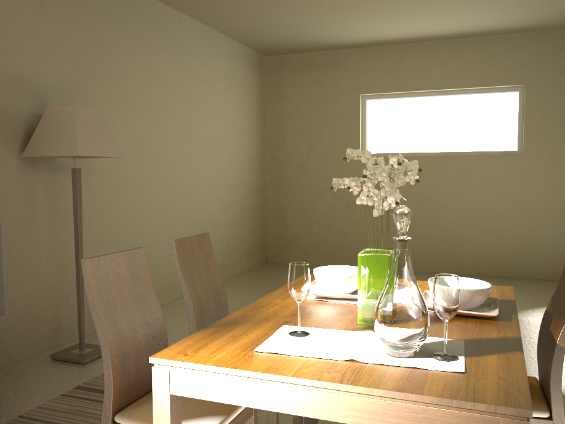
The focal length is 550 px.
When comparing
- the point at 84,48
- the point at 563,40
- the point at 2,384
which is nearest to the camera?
the point at 2,384

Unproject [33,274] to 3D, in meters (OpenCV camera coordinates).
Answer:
(-1.80, 0.45, 3.93)

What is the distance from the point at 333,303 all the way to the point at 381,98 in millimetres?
5613

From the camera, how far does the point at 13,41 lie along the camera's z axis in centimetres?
373

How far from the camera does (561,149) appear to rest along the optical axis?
21.4 feet

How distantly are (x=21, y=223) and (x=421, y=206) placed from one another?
16.3ft

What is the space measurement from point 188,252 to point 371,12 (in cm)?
414

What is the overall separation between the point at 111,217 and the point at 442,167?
4.29 metres

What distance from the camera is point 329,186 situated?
7604mm

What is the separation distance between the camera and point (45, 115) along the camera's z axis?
3759mm

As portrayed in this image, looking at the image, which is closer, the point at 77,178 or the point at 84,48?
the point at 77,178

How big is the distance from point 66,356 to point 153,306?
206 cm

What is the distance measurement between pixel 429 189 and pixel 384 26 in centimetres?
215

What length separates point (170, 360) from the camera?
5.03 feet

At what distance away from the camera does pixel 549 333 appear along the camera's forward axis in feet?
6.71

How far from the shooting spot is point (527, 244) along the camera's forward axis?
22.1 feet

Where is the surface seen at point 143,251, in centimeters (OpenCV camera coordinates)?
(-57, 16, 222)

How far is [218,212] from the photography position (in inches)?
258

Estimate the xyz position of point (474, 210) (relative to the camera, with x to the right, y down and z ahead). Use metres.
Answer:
(2.44, -0.02, 6.94)

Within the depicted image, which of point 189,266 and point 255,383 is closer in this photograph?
point 255,383

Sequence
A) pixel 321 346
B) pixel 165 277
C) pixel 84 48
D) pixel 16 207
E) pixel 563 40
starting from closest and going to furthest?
pixel 321 346 → pixel 16 207 → pixel 84 48 → pixel 165 277 → pixel 563 40

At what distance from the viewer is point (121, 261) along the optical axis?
2.09 metres

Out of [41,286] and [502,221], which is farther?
[502,221]
